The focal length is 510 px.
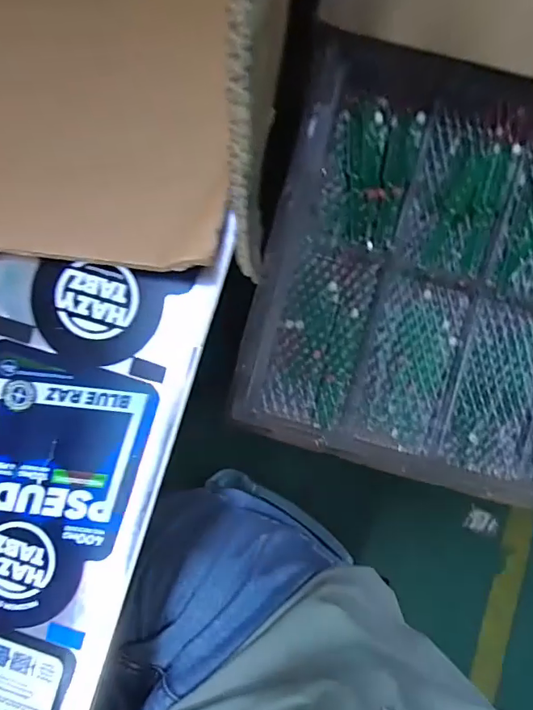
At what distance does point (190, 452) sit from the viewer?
104.3cm

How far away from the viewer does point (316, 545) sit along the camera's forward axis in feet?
1.65

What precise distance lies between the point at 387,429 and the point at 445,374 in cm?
8.8

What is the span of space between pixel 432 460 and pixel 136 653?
38.4cm

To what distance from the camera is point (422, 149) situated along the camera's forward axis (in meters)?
0.63

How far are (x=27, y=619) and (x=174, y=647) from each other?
0.19 metres

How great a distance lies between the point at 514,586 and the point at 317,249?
0.82m

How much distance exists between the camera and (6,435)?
251 mm

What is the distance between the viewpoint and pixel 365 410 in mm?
579

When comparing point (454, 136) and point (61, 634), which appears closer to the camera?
point (61, 634)

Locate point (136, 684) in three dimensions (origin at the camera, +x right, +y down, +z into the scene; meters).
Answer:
(-0.112, 0.286, 0.375)

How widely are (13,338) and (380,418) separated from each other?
16.49 inches

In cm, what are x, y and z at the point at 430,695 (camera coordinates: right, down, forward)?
(11.8, 24.5, 33.1)

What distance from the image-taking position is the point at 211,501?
1.658 ft

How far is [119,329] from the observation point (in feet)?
0.88

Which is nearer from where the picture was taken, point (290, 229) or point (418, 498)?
point (290, 229)

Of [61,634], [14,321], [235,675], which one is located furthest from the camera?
[235,675]

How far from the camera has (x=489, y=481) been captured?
586 millimetres

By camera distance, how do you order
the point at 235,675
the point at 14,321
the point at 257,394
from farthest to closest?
1. the point at 257,394
2. the point at 235,675
3. the point at 14,321

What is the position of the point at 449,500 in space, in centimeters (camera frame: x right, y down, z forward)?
(40.6, 34.1, 114.2)

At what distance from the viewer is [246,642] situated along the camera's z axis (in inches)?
14.77

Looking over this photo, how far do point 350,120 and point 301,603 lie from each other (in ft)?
1.67

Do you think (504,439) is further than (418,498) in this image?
No
